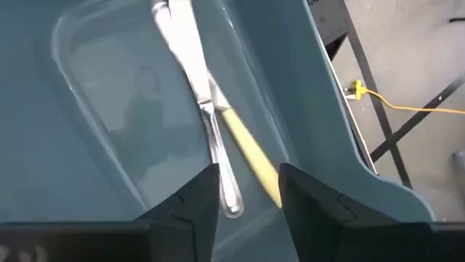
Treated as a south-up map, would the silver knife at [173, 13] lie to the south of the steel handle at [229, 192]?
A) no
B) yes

B)

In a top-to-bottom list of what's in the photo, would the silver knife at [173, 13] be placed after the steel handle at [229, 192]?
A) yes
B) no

B)

